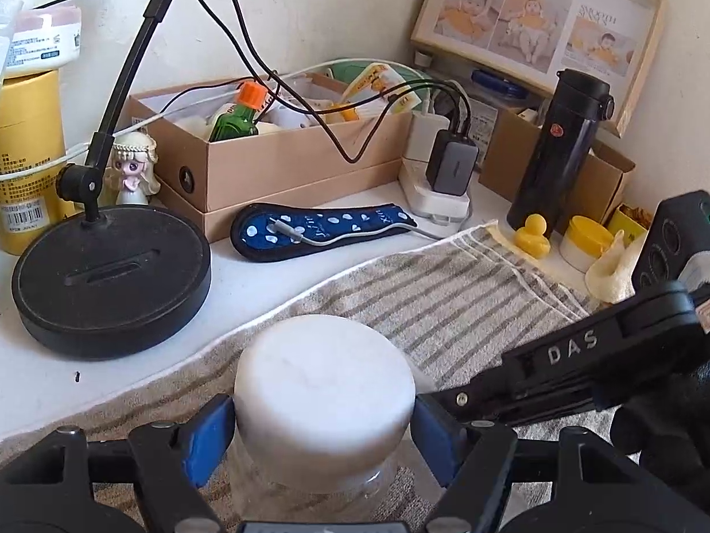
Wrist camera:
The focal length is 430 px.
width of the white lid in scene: 2 in
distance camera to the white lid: 5 in
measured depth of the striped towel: 15 in
